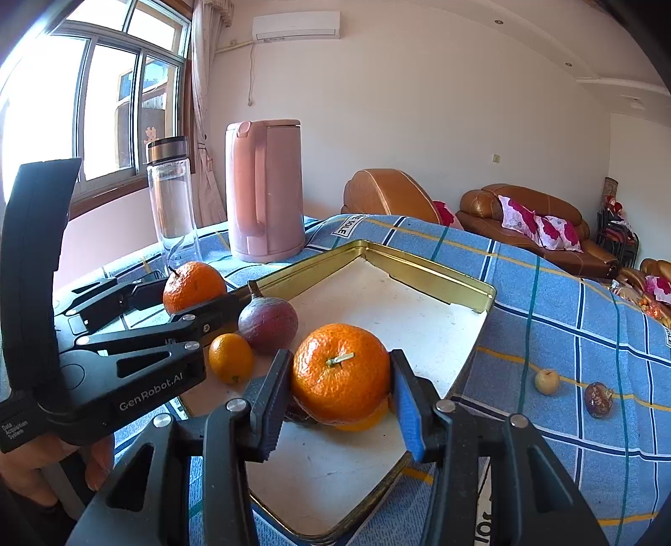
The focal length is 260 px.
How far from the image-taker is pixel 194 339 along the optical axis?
4.62 inches

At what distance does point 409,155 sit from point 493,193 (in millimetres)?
930

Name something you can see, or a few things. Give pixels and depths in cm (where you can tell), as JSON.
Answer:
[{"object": "small pale fruit", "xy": [546, 381], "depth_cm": 16.9}, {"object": "brown fruit", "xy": [599, 399]}, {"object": "tray", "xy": [440, 277], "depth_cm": 29.2}, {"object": "purple passion fruit", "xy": [269, 324], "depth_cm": 19.7}]

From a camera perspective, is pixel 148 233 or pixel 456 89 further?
pixel 456 89

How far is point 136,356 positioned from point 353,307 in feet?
0.76

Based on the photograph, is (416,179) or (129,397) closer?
(129,397)

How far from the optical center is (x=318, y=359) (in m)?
0.10

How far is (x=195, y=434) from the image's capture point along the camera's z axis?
6.2cm

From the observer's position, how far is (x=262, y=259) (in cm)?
40.1

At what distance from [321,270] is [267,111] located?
2.36 m

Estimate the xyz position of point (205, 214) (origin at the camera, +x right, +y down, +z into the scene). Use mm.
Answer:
(-1204, -671, 2036)

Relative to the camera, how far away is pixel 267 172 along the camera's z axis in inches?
13.10

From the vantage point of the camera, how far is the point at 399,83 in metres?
1.80

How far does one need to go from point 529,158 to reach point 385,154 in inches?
69.86

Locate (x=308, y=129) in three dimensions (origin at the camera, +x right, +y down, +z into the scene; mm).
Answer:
(-273, -1462, 2028)

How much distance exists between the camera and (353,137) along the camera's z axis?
2078mm

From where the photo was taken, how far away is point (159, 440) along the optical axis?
0.05m
